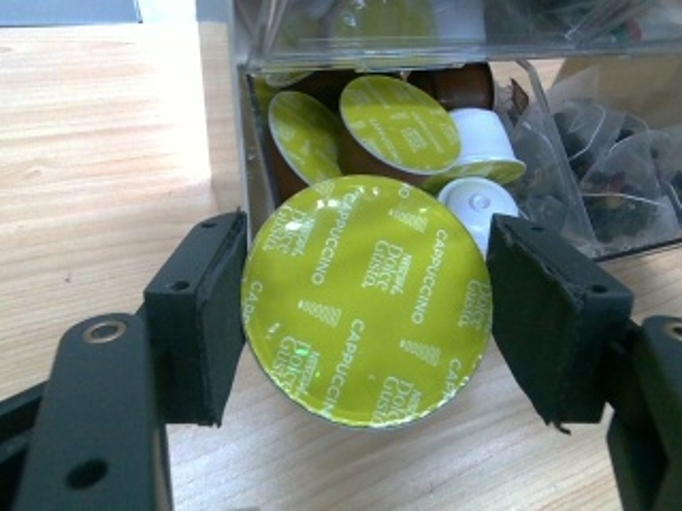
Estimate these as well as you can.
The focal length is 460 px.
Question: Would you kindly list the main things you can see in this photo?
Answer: Gripper fingers, coffee capsules, clear container, mesh bags, wooden table

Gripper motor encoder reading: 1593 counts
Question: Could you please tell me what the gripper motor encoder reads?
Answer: 1593 counts

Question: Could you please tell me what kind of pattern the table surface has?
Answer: Light wood grain

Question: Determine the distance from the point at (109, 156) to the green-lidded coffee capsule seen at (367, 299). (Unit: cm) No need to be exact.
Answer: 27

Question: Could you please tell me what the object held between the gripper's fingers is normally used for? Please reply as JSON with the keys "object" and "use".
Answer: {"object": "coffee capsule", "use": "making a cappuccino in a capsule coffee machine"}

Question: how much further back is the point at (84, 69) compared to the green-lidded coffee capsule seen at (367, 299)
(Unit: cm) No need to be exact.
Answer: 27

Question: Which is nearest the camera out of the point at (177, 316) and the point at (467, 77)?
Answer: point at (177, 316)

